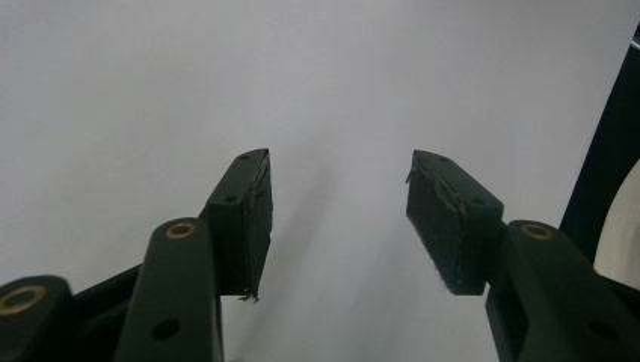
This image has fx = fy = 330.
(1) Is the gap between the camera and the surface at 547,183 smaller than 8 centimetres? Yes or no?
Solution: no
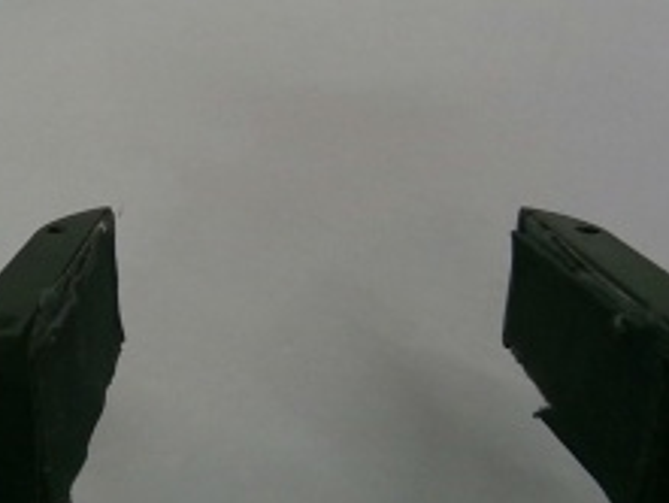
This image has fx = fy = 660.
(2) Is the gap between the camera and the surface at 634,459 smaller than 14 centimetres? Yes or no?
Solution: yes
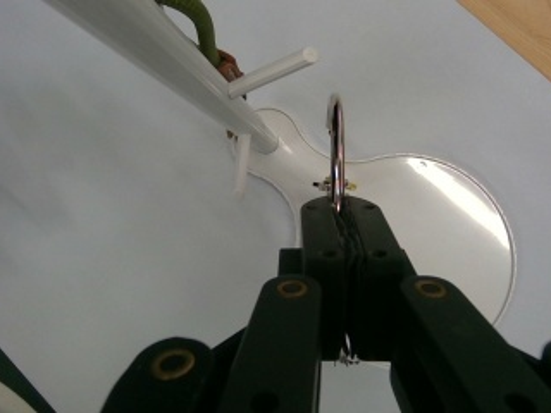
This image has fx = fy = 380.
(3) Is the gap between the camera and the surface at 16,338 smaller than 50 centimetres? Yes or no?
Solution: yes
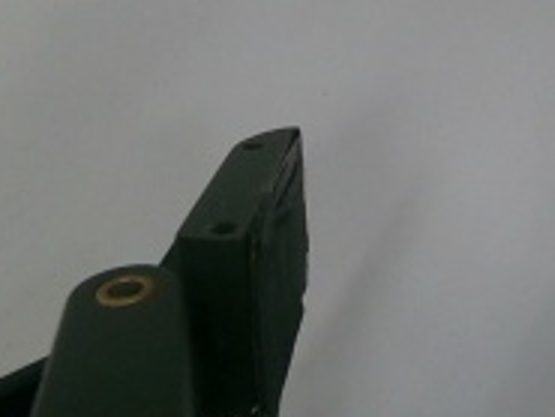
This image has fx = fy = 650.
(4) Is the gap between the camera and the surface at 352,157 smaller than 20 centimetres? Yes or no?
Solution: yes
